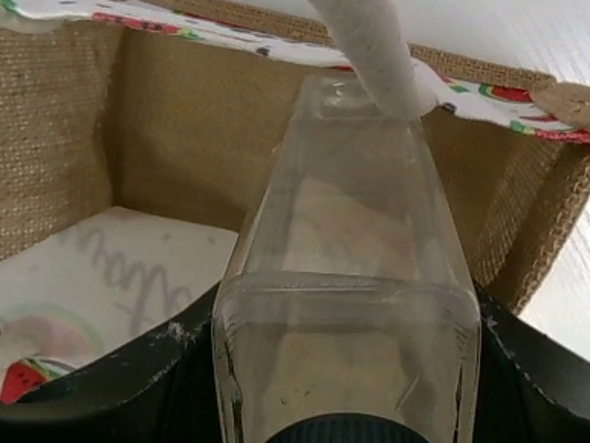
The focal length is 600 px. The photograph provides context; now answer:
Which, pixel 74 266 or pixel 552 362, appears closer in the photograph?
pixel 552 362

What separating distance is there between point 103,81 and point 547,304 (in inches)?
9.18

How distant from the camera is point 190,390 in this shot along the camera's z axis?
8.9cm

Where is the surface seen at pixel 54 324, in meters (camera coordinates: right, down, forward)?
(-0.091, 0.039, 0.242)

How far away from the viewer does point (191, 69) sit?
0.936 ft

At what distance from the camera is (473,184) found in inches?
9.99

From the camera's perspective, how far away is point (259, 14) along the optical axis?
0.269m

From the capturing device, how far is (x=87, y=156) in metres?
0.282

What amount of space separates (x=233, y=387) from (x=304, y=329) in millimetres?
15

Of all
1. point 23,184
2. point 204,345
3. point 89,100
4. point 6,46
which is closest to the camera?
point 204,345

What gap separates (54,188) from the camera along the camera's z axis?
0.265 meters

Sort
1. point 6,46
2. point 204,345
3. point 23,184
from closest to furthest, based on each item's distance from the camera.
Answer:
point 204,345 < point 6,46 < point 23,184

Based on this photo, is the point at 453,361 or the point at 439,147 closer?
the point at 453,361

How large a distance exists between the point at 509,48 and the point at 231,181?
14.6cm

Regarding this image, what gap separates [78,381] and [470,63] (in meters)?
0.218

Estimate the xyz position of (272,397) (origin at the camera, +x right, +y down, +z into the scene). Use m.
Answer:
(-0.003, 0.029, 0.100)

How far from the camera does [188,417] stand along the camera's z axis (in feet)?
0.284

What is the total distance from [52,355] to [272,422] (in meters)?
0.159

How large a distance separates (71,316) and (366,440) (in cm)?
18.8

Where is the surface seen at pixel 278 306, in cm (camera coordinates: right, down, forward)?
(-0.2, 1.4, 10.2)

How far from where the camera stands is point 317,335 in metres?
0.101

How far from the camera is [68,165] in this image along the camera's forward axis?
27.0 centimetres
